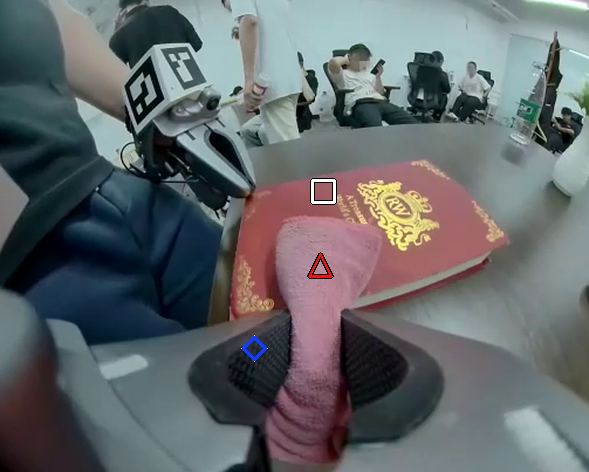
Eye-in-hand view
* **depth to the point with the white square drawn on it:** 20.9 cm
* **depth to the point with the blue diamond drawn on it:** 6.0 cm
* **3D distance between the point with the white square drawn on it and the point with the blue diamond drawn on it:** 18.5 cm
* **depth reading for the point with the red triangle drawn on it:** 9.8 cm
